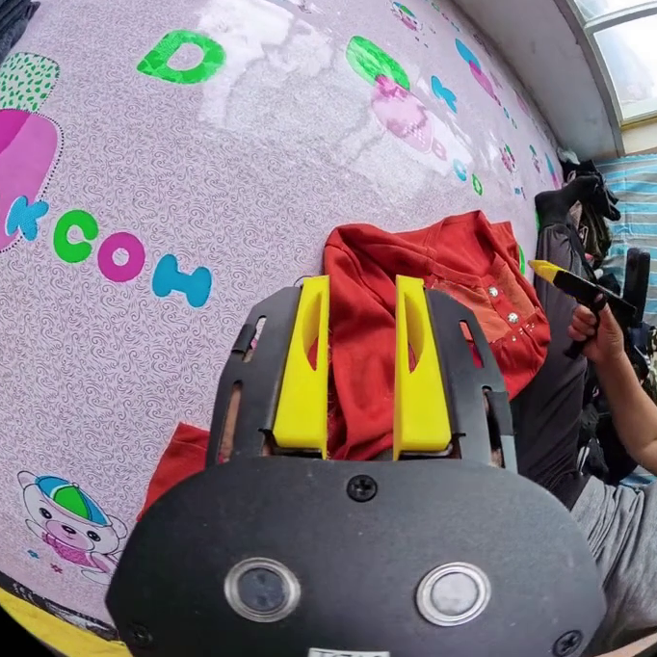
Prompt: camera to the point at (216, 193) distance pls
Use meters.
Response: Roughly 0.183 m.

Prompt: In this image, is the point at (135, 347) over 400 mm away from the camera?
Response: No.

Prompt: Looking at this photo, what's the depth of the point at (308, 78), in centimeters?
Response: Roughly 21.3 cm.

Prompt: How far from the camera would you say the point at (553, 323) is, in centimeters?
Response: Roughly 42.6 cm.

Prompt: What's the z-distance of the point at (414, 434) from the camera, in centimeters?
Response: Roughly 6.5 cm.

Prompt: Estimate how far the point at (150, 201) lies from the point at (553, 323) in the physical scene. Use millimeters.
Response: Roughly 641 mm.

